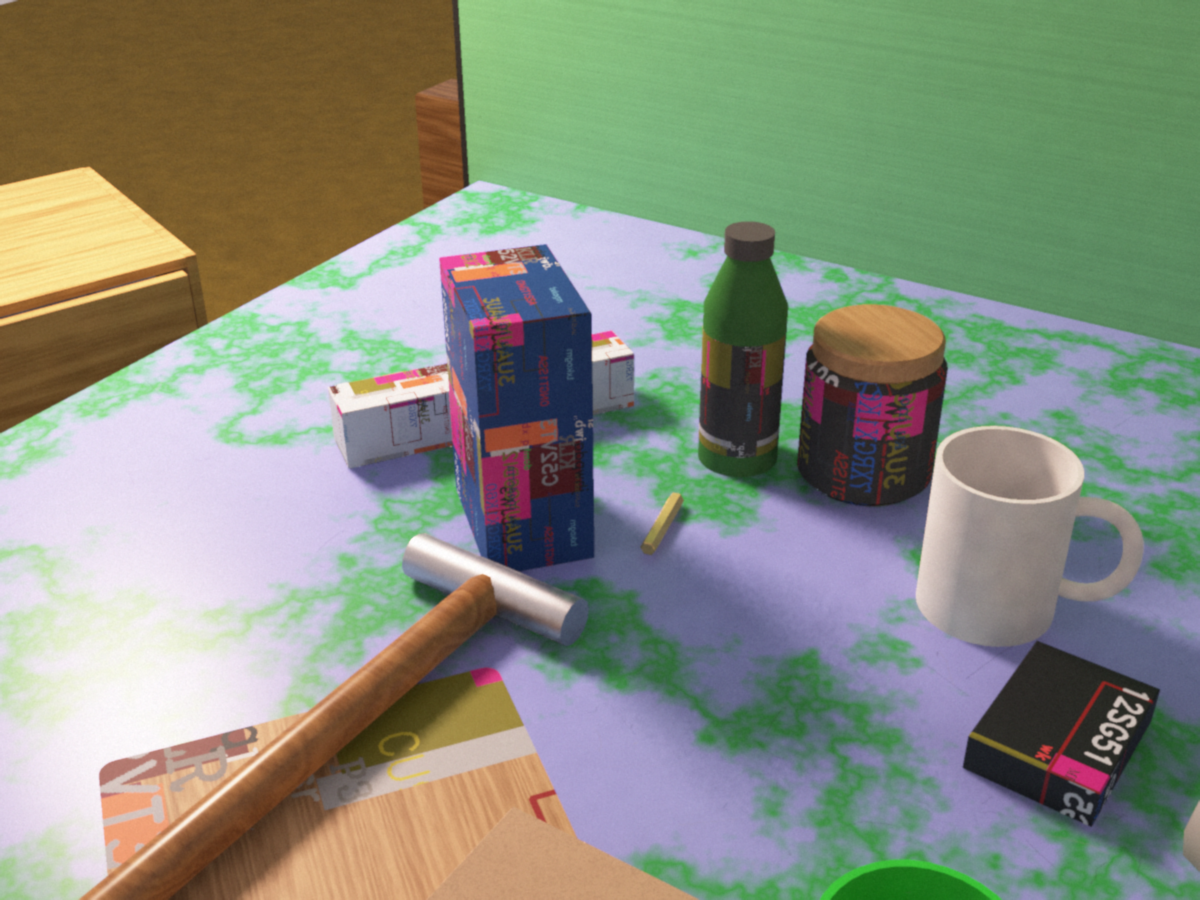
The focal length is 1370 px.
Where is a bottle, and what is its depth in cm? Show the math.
Position in the image: (743, 356)
Opposite edges: (738, 476), (749, 221)
Span in pixels = √((749 - 738)² + (476 - 221)²) = 255 px
True span ≈ 16.4 cm
Depth = focal length × true span / span in pixels = 1370 × 16.4 / 255 = 88.1 cm
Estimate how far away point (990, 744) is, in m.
0.64
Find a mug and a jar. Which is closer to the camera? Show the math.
Mug: at (1009, 543), depth ≈ 69.8 cm
Jar: at (872, 404), depth ≈ 80.2 cm
Compare the depths: 69.8 < 80.2
Closer: mug
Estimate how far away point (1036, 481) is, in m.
0.75
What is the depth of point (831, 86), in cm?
108.0
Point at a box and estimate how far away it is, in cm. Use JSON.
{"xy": [1061, 731], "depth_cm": 64.8}
